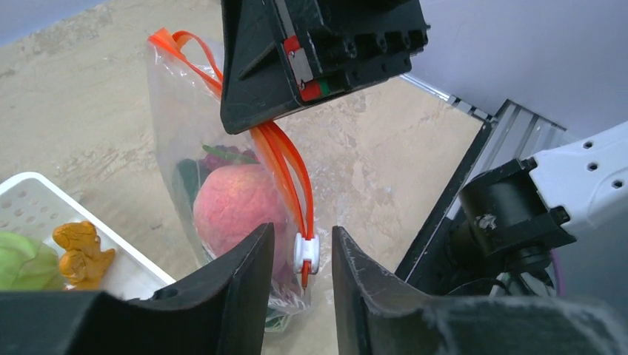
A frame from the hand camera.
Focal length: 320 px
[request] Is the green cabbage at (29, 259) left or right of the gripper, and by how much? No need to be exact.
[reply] 0.25 meters to the left
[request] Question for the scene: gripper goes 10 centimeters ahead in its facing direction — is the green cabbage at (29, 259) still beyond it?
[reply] no
